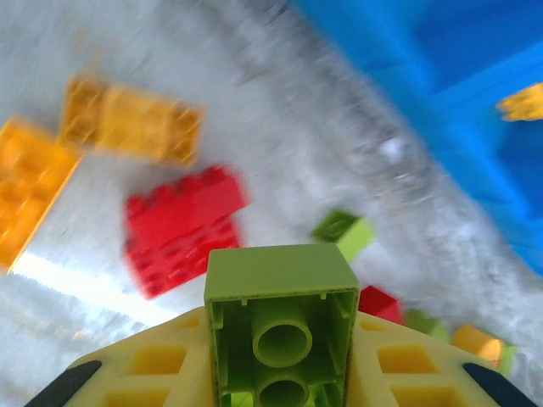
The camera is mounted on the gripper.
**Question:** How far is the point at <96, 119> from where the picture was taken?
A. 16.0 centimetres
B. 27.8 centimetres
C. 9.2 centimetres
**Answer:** A.

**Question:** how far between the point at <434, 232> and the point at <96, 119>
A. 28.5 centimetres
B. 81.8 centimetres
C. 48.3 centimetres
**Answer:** A.

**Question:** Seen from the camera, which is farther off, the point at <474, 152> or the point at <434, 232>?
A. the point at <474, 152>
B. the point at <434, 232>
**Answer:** B.

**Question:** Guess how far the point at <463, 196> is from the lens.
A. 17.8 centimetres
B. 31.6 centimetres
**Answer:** B.

